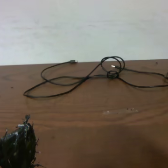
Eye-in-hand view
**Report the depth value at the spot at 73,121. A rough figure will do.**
0.35 meters.

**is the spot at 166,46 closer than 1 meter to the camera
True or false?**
True.

